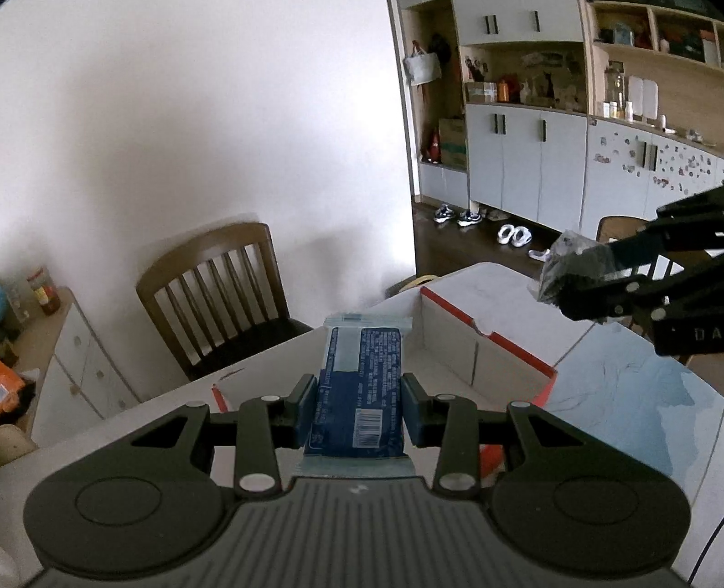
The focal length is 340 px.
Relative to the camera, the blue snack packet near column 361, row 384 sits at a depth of 149 mm.
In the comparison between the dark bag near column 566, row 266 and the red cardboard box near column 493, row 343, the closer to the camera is the dark bag.
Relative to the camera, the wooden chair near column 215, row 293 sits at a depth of 1029 mm.
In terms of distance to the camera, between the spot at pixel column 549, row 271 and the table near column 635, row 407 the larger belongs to the table near column 635, row 407.
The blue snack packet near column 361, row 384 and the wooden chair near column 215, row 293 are 999 mm apart.
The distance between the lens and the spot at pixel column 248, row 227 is 984 mm.
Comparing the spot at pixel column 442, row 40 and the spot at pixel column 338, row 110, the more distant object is the spot at pixel column 442, row 40.
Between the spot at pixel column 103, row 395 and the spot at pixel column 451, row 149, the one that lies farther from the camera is the spot at pixel column 451, row 149.
